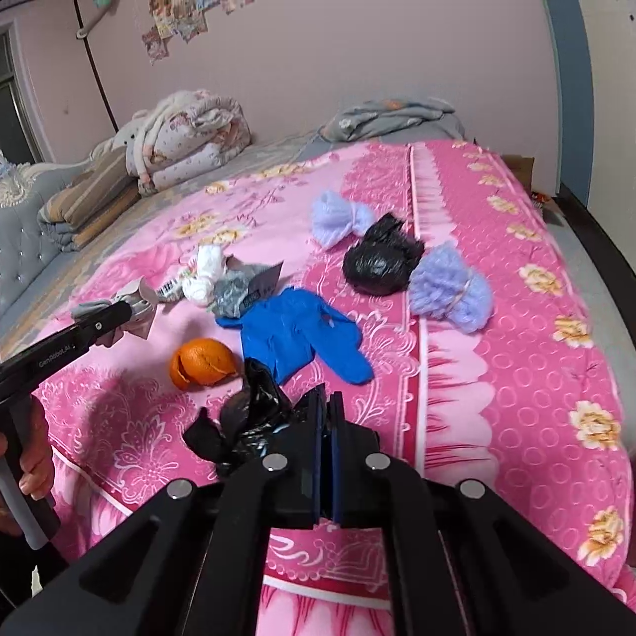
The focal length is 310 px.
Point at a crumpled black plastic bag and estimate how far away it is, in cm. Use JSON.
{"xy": [245, 424], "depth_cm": 13.9}
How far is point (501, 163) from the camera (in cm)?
52.9
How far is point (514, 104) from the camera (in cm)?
104.1
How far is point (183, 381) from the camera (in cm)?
23.6
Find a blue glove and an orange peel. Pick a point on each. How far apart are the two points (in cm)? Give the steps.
Blue glove: pixel (300, 339), depth ≈ 24.0 cm
Orange peel: pixel (202, 362), depth ≈ 23.3 cm
Gap across the image ≈ 8.2 cm
Depth gap = 24.0 - 23.3 = 0.7 cm
Total distance = sqrt(gap across the image^2 + depth gap^2) = sqrt(8.2^2 + 0.7^2) = 8.2 cm
